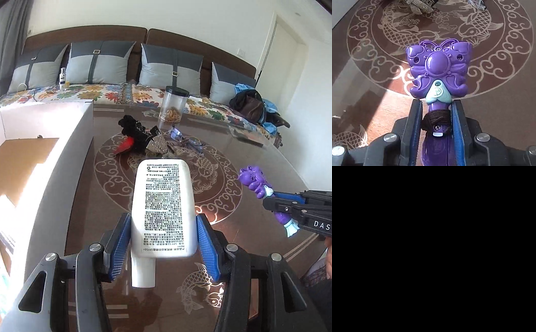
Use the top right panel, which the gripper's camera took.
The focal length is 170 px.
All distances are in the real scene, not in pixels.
[request] Between pixel (486, 65) and pixel (403, 8), what's the distance?
[reply] Around 0.201 m.
[request] Checking: how far is pixel (526, 85) from my camera right now?
[reply] Around 0.216 m.
[request] How far off is pixel (529, 61) from whoever took this picture?
[reply] Around 0.232 m.
[request] What's the distance from my viewpoint to pixel (501, 16)?
[reply] Around 0.279 m.
[request] depth of pixel (403, 8)
[reply] Around 0.316 m.
